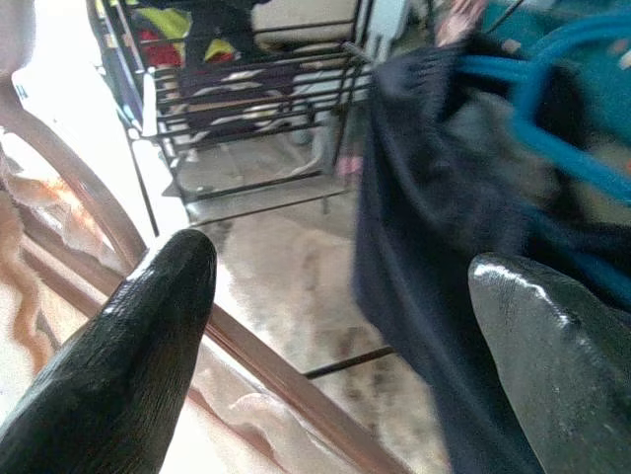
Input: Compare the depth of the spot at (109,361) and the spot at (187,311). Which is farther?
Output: spot at (187,311)
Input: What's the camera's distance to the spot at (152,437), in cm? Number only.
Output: 6.5
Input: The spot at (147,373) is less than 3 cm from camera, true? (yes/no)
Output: no
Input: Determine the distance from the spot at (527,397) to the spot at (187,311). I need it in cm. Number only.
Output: 6.9
